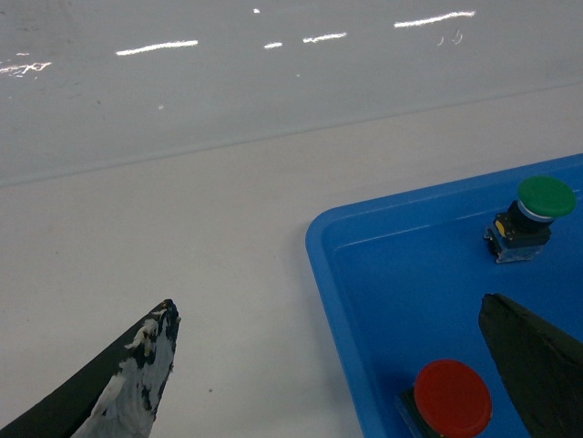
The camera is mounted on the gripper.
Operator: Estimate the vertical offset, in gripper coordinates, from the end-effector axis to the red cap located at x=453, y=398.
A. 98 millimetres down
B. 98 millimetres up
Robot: A.
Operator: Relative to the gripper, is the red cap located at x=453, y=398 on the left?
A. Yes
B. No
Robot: B.
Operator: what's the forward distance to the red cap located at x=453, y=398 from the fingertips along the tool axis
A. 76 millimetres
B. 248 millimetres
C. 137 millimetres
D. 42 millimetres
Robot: D.
